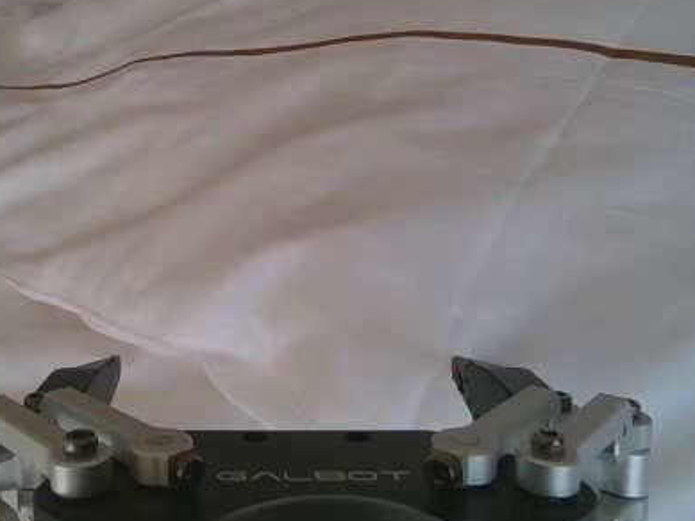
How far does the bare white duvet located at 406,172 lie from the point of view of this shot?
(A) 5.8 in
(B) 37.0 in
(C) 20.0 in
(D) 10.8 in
D
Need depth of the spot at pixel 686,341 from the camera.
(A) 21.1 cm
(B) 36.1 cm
A
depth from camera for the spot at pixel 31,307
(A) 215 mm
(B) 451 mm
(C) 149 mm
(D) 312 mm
B
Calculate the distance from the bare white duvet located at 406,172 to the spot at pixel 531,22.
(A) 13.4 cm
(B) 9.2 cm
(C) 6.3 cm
B
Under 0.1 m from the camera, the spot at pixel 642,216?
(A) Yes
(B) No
B
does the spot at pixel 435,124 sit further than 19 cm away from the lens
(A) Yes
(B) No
A
